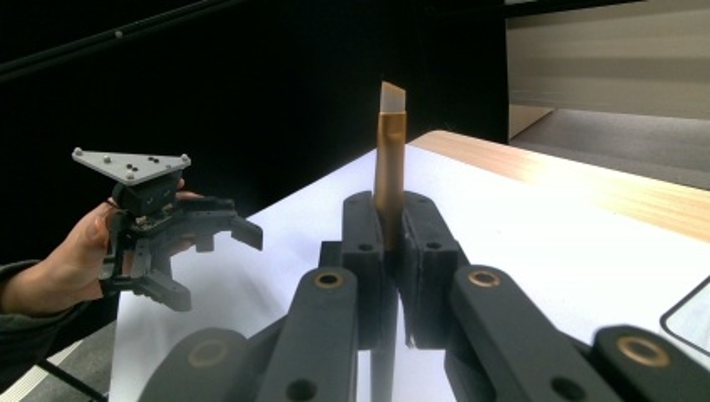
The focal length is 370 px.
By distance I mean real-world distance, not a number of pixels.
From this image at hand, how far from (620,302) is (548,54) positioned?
150.5 centimetres

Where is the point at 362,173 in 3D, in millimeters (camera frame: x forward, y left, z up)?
(601, -14, 44)

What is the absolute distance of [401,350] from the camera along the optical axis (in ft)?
0.98

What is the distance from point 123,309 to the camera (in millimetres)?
476

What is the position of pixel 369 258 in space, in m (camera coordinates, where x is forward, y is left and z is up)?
(0.078, -0.003, -0.013)

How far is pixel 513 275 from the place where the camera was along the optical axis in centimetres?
32.8

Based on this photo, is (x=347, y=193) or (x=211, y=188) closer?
(x=347, y=193)

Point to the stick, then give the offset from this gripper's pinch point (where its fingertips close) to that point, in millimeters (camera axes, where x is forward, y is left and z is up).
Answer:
[389,151], offset (-20, 0, 19)

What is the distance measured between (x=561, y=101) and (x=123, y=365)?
171.7 centimetres

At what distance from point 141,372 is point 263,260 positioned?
174 mm

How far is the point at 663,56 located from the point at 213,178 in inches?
60.14

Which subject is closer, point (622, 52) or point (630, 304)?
point (630, 304)

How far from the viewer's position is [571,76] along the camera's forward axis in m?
1.45

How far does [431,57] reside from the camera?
4.890 feet

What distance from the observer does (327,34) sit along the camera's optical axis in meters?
1.26

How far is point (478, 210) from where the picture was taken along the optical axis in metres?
0.43

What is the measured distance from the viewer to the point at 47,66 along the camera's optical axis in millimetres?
950

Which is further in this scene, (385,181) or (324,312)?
(385,181)
